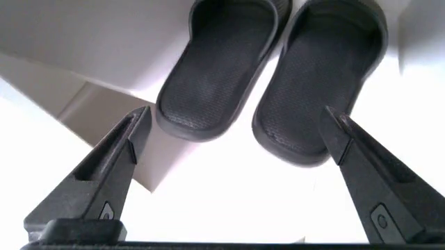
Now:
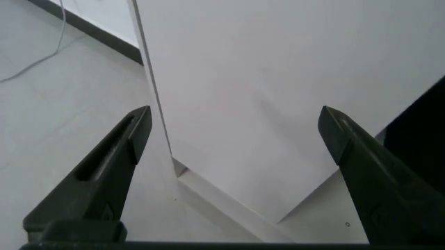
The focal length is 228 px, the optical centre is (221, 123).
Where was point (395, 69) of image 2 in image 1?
out of view
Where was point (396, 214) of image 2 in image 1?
on the gripper
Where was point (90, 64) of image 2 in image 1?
out of view
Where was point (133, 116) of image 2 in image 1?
on the gripper
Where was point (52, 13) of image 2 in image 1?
out of view
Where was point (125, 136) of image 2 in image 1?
on the gripper
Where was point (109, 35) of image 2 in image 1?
out of view
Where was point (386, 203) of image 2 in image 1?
on the gripper
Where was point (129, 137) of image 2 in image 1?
on the gripper
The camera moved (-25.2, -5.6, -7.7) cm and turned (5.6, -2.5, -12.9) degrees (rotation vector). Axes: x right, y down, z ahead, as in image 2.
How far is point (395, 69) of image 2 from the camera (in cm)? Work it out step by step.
In image 1: out of view, so can't triangulate
Depth by eye ≈ 15.0 cm
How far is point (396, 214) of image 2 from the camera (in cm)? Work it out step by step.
In image 1: it moves with the camera, so can't triangulate
Depth by eye ≈ 7.2 cm
